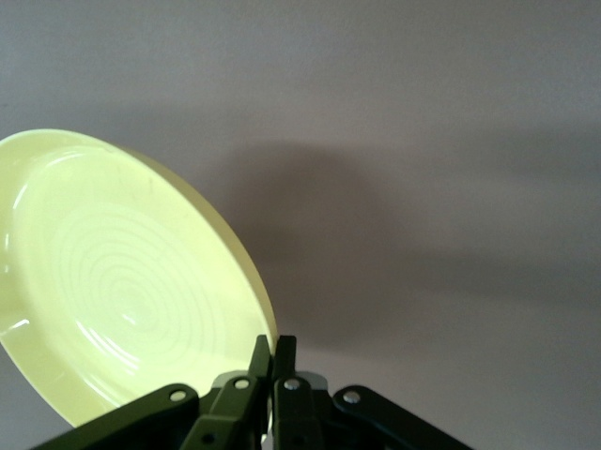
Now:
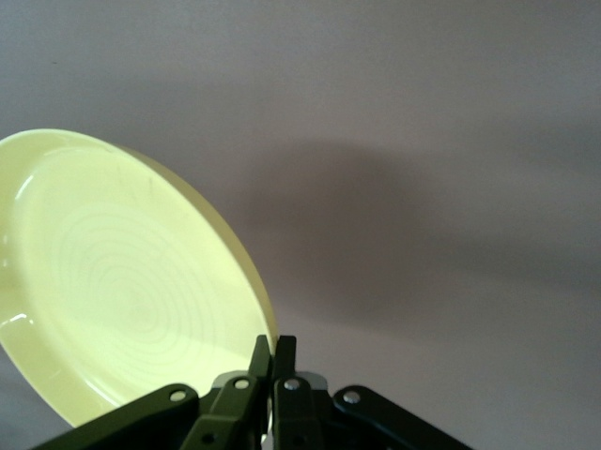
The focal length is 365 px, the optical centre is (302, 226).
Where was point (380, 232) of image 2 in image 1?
[380, 278]
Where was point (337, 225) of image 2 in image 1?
[330, 271]
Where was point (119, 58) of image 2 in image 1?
[76, 97]
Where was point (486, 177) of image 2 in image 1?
[499, 211]
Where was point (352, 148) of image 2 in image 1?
[342, 185]
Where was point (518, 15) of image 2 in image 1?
[524, 28]
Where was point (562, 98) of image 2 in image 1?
[581, 119]
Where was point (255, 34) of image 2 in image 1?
[225, 63]
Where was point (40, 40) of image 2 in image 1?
out of view
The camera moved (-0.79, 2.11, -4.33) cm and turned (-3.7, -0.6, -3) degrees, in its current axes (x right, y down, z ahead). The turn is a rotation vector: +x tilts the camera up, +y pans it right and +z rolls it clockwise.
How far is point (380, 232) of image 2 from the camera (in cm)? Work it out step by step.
Match in image 1: (380, 278)
Lens distortion: small
With the camera's turn undone = (380, 278) rotated by (3.7, 0.6, 3) degrees = (381, 258)
Shift in y = 258 − 232 = 26 px
Pixels from centre = 258 − 226 = 32 px
Depth = (focal length × move down − pixels from centre × move ahead) / shift = (365 × 2.11 − 32 × (-4.33)) / 26 = (770.15 − (-138.56)) / 26 = 908.71 / 26 = 35.0 cm
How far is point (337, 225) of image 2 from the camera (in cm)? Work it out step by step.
Match in image 1: (330, 271)
Lens distortion: small
With the camera's turn undone = (330, 271) rotated by (3.7, 0.6, 3) degrees = (332, 249)
Shift in y = 249 − 225 = 24 px
Pixels from centre = 249 − 226 = 23 px
Depth = (focal length × move down − pixels from centre × move ahead) / shift = (365 × 2.11 − 23 × (-4.33)) / 24 = (770.15 − (-99.59)) / 24 = 869.74 / 24 = 36.2 cm
